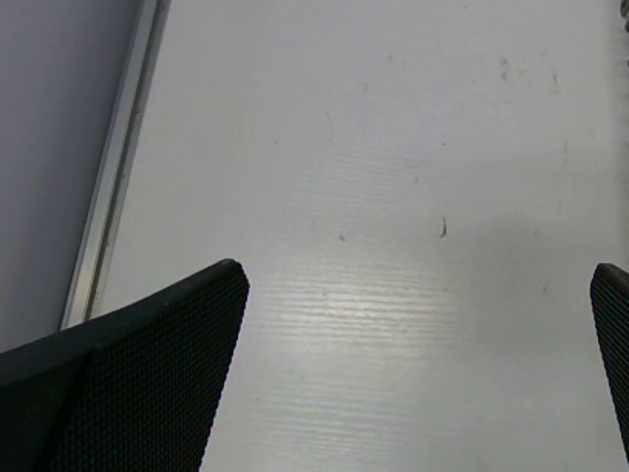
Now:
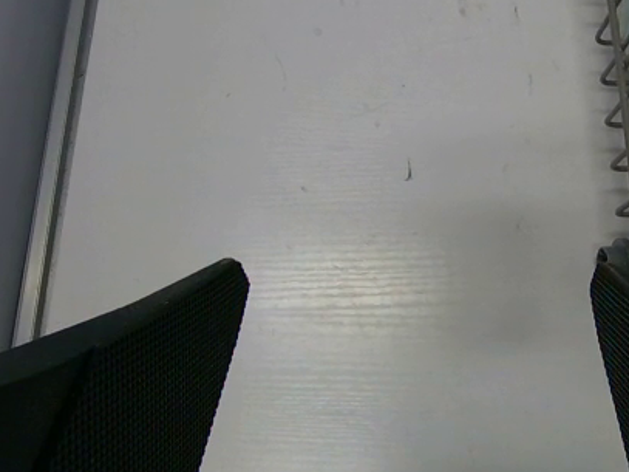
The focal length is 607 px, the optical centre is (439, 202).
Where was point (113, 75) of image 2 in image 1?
[169, 114]
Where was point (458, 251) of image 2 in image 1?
[486, 309]
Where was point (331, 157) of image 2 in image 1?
[370, 208]
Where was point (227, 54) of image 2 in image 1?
[278, 103]
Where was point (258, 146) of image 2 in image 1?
[301, 193]
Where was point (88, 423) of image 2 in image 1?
on the gripper
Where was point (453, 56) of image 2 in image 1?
[493, 119]
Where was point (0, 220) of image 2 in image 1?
[52, 247]
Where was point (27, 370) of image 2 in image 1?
on the gripper
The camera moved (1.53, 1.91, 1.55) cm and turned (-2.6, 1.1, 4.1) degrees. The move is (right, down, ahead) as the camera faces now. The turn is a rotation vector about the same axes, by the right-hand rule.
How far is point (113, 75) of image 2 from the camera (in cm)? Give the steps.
Match in image 1: (169, 114)
Lens distortion: small
Without the rotation = (169, 114) rotated by (2.6, -1.1, -4.1) degrees = (146, 105)
Disparity in x = 146 - 113 = 33 px
Pixels from centre = 146 - 439 = -293 px
Depth = (focal length * move right - pixels from centre * move ahead) / disparity = (607 * 1.53 - (-293) * 1.55) / 33 = (928.71 - (-454.15)) / 33 = 1382.86 / 33 = 41.9 cm
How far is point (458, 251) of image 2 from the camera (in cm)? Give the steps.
Match in image 1: (486, 309)
Lens distortion: small
Without the rotation = (486, 309) rotated by (2.6, -1.1, -4.1) degrees = (481, 278)
Disparity in y = 278 - 251 = 27 px
Pixels from centre = 278 - 202 = 76 px
Depth = (focal length * move down - pixels from centre * move ahead) / disparity = (607 * 1.91 - 76 * 1.55) / 27 = (1159.37 - 117.8) / 27 = 1041.57 / 27 = 38.6 cm
